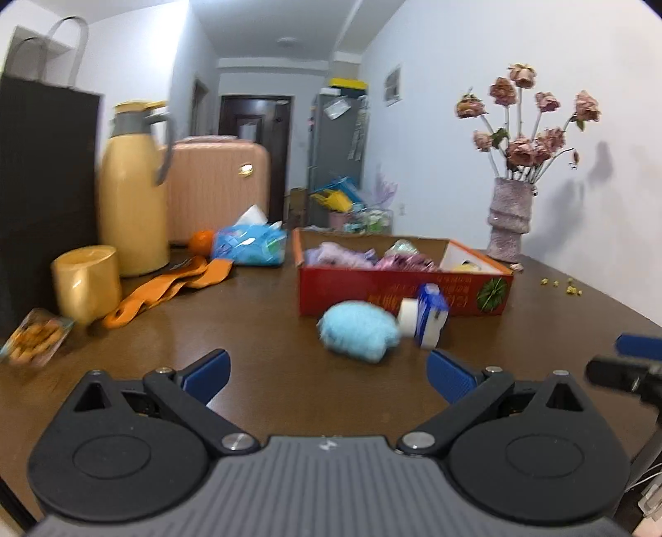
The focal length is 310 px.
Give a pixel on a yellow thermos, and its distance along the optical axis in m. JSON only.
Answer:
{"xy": [133, 190], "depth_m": 0.427}

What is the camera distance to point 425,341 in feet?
1.113

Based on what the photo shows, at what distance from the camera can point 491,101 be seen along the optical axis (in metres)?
1.062

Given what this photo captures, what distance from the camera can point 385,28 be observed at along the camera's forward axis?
2.252 m

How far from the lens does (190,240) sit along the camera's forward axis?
585 mm

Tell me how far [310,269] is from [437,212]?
4.800 ft

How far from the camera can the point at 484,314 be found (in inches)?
17.07

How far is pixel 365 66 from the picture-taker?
294.6 centimetres

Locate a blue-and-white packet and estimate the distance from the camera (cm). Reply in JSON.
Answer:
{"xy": [430, 320], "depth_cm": 33.0}

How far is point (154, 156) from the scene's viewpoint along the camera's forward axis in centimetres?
44.1

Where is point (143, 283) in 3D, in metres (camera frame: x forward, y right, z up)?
(0.448, -0.309, -0.012)

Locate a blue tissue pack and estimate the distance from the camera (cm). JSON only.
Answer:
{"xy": [250, 244], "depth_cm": 55.2}

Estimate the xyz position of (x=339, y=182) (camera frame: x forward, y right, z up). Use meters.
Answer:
(2.851, 0.096, 0.885)

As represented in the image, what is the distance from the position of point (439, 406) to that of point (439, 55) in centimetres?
195.2

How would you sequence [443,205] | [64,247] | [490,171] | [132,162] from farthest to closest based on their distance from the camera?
[443,205], [490,171], [132,162], [64,247]

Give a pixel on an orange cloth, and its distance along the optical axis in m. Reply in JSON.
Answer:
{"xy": [174, 285], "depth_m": 0.422}

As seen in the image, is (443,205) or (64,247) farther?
(443,205)

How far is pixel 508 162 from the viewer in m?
0.697

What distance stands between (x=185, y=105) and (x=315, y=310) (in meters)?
3.407

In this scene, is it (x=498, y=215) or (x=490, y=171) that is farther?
(x=490, y=171)

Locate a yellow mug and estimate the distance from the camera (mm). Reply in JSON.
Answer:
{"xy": [87, 283], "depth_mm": 280}

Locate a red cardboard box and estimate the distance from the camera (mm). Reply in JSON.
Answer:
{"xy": [404, 287], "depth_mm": 395}

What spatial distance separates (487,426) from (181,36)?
342.3 cm
